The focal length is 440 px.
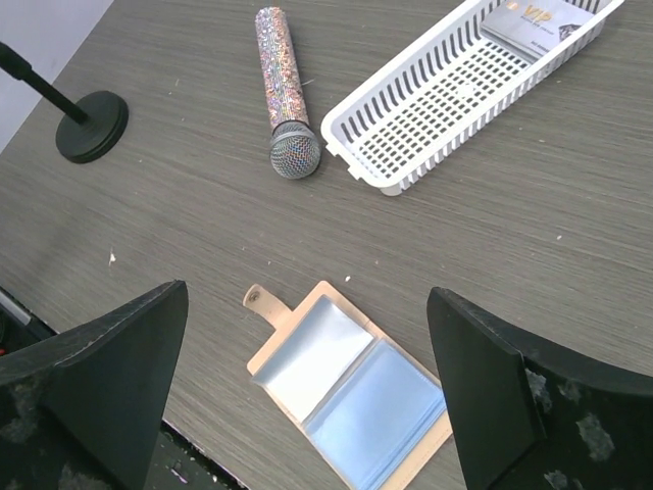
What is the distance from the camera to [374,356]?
0.35 m

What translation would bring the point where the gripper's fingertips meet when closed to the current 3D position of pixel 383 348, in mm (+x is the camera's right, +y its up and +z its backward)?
(53, -64, -200)

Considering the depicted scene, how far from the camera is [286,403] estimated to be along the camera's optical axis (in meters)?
0.36

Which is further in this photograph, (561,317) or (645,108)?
(645,108)

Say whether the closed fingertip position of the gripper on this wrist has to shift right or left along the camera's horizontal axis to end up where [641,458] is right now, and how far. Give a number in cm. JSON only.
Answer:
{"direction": "right", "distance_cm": 4.9}

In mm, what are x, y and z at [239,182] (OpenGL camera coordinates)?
(-94, 67, -471)

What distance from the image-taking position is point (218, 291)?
427mm

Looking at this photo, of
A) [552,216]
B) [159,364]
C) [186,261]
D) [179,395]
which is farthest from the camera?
[186,261]

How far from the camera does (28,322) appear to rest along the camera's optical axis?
1.596ft

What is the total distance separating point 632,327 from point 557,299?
4.9 cm

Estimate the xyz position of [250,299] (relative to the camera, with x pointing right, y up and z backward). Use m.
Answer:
(-0.071, -0.050, -0.405)

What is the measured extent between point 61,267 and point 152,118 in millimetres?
214

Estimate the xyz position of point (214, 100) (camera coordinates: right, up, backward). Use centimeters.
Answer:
(-13.6, 17.6, -53.1)

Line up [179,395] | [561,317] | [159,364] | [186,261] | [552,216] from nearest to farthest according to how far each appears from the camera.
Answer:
[159,364], [561,317], [552,216], [179,395], [186,261]

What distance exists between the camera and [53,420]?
74mm

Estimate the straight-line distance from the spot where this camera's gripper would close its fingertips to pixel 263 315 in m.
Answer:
0.26

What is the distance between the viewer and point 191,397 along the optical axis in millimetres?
394

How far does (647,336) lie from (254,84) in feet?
1.48

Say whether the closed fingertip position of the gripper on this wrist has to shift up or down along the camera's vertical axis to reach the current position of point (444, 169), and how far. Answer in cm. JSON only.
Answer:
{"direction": "up", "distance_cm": 8.6}

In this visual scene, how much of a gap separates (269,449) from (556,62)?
407mm

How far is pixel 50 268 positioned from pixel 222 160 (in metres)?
0.25

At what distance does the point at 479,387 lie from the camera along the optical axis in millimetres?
105

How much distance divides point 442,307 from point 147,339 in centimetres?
8.4

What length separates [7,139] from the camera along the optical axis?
0.68 meters

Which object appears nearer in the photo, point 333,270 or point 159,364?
point 159,364

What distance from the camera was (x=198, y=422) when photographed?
0.38 metres

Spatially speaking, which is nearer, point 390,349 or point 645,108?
point 390,349
